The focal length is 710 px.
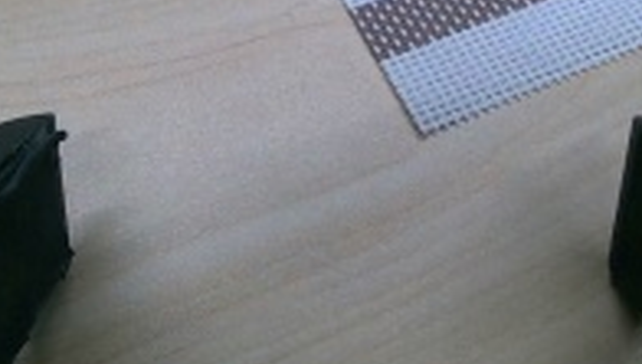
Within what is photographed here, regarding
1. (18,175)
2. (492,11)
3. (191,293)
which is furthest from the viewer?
(492,11)

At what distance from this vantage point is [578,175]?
0.11 m

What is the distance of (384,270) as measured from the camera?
0.10 meters

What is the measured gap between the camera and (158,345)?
9.9 centimetres

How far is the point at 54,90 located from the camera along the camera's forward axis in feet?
0.37

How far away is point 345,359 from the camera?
0.327 ft

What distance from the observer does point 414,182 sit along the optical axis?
0.11 metres

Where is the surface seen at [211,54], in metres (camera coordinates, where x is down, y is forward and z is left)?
(-0.022, 0.118, 0.019)

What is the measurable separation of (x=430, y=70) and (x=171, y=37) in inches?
1.73

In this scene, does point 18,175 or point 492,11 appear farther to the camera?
point 492,11

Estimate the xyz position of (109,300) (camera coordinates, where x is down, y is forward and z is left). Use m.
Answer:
(0.017, 0.101, 0.030)

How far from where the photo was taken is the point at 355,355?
3.93 inches

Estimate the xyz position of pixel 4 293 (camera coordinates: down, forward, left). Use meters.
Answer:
(0.012, 0.077, 0.035)

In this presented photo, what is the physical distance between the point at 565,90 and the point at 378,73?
3.1 centimetres

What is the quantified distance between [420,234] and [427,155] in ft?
0.04

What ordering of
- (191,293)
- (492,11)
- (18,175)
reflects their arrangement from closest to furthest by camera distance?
(18,175) → (191,293) → (492,11)

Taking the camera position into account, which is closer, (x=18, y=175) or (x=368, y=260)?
(x=18, y=175)

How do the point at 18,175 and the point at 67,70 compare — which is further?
the point at 67,70

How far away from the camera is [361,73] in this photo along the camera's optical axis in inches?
4.62

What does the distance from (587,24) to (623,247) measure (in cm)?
4.2

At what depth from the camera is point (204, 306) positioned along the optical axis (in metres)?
0.10

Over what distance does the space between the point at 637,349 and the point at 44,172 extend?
0.08m
